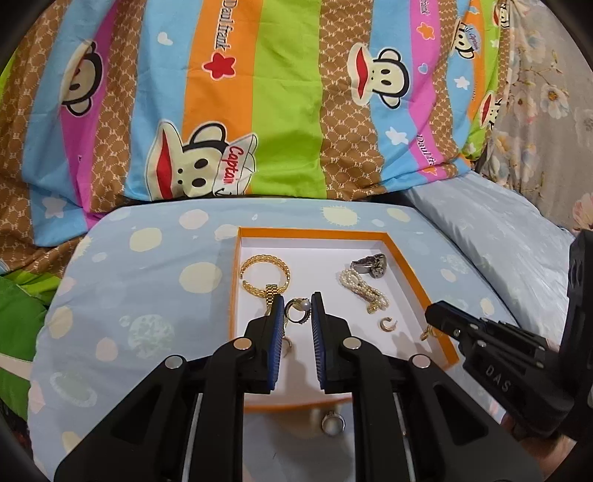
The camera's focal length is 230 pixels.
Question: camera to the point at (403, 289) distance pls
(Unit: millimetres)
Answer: 265 millimetres

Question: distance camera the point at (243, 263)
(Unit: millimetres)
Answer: 267 millimetres

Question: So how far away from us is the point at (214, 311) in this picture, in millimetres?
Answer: 212 millimetres

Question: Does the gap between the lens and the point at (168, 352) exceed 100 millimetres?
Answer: yep

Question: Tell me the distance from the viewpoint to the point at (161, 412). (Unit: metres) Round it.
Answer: 0.04 metres

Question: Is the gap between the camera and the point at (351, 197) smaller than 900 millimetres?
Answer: yep

